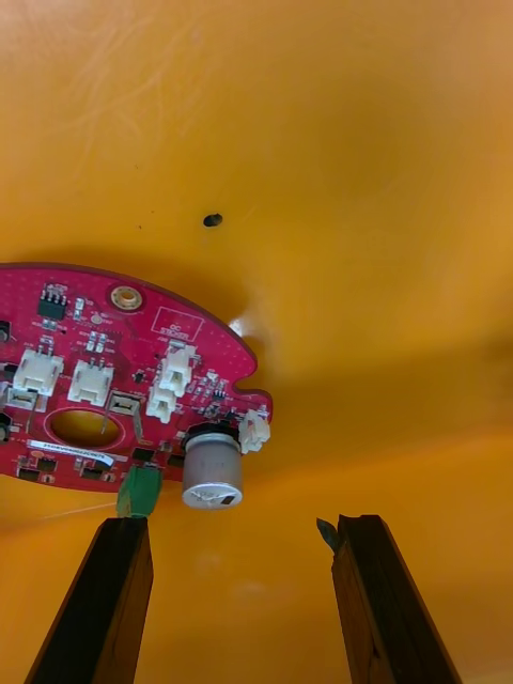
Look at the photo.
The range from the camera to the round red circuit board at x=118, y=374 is ninety-eight millimetres.
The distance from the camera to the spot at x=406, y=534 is one hundred twenty-five millimetres.
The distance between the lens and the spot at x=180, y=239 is ninety-three millimetres.
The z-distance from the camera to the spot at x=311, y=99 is eighty millimetres.
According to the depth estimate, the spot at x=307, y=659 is one hundred seven millimetres from the camera.
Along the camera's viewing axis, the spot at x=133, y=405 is one hundred six millimetres out.
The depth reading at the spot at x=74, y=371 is ninety-four millimetres.
